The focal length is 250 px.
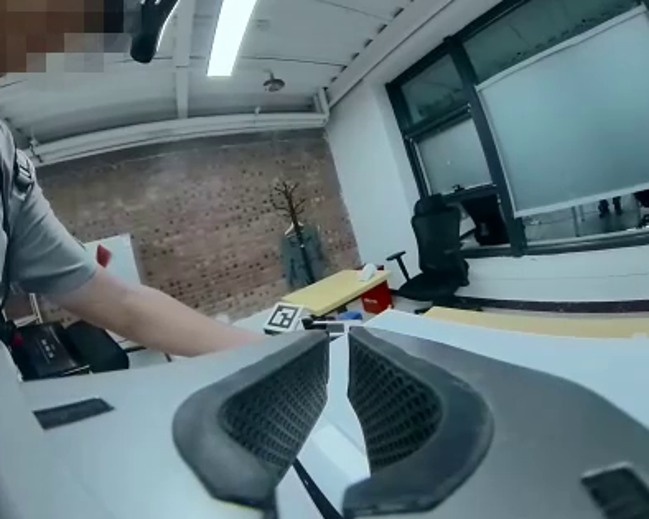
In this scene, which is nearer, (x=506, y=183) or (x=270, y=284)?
(x=506, y=183)

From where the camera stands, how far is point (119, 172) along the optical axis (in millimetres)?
2212

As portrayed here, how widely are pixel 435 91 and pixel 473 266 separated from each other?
1911mm

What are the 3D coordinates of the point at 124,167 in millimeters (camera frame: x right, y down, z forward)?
(-2237, -910, 2231)

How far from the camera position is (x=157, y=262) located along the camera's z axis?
2.473m

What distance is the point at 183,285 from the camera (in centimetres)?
261.9

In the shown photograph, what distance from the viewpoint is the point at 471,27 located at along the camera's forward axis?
57.49 inches

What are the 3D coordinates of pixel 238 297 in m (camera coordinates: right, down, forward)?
(-1.011, 0.461, 2.914)

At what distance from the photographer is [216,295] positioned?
279.2 cm

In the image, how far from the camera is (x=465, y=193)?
2.213 m

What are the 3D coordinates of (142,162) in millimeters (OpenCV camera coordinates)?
(-2064, -993, 2320)

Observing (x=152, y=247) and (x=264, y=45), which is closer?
(x=264, y=45)

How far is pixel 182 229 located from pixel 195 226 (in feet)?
0.493

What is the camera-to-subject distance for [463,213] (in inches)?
96.20

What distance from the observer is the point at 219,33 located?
3.716 feet

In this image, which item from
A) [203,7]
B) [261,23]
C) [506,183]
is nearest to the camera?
[203,7]

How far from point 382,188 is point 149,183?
106.34 inches

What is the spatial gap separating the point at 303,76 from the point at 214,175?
5.290ft

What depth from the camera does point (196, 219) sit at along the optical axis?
2656 mm

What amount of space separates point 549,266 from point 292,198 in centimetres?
292.3

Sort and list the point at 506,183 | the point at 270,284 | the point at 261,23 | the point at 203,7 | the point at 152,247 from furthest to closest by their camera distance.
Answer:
the point at 270,284, the point at 152,247, the point at 506,183, the point at 261,23, the point at 203,7

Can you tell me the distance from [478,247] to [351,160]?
1.935 m

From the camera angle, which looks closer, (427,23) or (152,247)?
(427,23)
